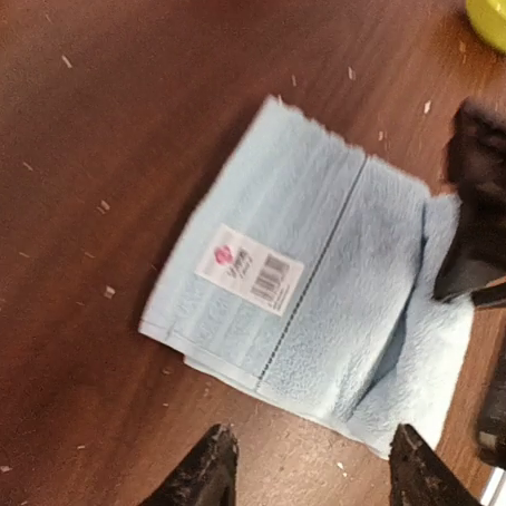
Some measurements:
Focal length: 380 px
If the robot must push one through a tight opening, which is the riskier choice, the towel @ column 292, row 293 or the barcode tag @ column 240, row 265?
the towel
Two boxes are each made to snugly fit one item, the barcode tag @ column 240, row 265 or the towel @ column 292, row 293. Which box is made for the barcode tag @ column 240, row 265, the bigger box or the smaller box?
the smaller box
